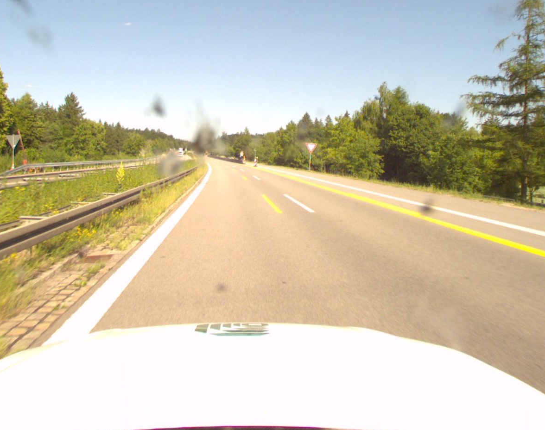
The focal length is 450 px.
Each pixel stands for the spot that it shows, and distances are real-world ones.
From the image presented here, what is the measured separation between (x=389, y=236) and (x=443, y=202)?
6625mm

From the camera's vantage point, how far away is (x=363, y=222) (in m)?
10.4

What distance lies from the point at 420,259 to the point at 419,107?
68674 mm

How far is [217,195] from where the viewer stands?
17410 millimetres

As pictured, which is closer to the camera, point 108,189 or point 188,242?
point 188,242

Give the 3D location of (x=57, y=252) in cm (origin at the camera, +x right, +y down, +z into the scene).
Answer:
(-309, 53, 624)

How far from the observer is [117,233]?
8304 millimetres

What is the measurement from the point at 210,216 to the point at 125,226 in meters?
2.72

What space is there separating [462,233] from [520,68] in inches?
595

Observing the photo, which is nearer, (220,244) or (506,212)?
(220,244)

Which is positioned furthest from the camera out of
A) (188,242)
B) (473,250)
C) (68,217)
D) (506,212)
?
(506,212)

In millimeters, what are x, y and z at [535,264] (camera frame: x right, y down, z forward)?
(3423, 601, 6492)

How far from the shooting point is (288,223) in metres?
10.2

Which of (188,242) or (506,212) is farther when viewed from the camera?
(506,212)

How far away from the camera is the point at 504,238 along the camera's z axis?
8.43 metres

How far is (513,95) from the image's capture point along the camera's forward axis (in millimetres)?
20551

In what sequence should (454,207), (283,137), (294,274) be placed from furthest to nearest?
(283,137), (454,207), (294,274)

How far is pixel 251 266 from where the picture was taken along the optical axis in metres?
6.35

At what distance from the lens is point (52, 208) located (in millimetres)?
6895

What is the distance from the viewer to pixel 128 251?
7.19 m

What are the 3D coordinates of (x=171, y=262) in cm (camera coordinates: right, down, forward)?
(-148, 66, 645)

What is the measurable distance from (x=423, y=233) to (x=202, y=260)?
14.5 feet

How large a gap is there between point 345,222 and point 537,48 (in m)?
15.9
